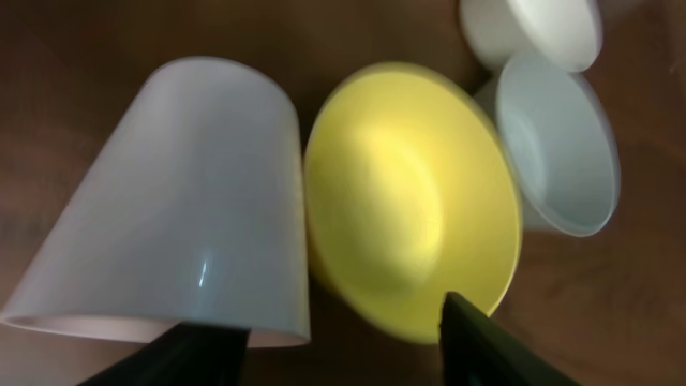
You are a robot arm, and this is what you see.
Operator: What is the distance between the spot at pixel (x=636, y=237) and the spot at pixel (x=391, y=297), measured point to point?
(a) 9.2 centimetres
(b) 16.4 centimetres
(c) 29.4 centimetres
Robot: c
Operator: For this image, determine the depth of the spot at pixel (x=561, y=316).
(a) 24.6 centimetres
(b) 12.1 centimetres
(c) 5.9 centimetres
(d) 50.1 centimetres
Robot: a
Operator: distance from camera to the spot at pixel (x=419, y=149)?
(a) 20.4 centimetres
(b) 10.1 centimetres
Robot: a
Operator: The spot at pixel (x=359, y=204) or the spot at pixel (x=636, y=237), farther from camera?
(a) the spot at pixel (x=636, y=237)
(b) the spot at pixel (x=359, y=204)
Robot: a
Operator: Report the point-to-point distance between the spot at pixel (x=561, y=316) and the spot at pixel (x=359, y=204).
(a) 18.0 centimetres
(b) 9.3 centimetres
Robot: a
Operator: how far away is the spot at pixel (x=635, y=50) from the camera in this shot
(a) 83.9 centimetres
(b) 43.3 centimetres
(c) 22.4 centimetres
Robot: b
